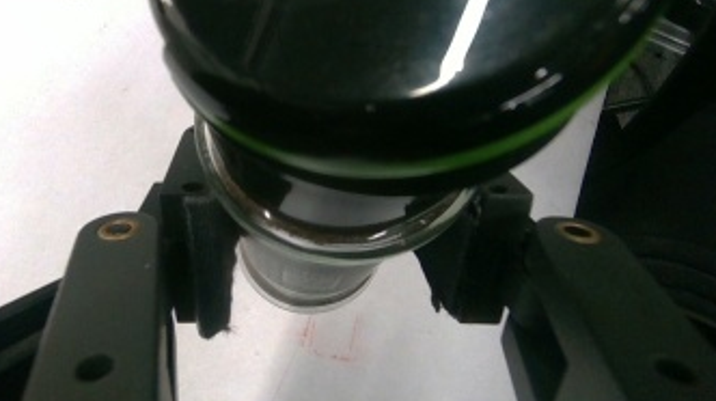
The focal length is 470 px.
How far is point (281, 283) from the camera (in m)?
0.125
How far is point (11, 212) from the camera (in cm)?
22.9
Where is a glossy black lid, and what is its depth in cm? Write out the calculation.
Location: (387, 59)
Edge pixels: (169, 60), (624, 60)
Size in the image = 624 - 169 = 455 px
Physical size: about 5.4 cm
Distance from the camera = focal length * physical size / size in the image = 470 * 5.4 / 455 = 5.6 cm
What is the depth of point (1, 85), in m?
0.251
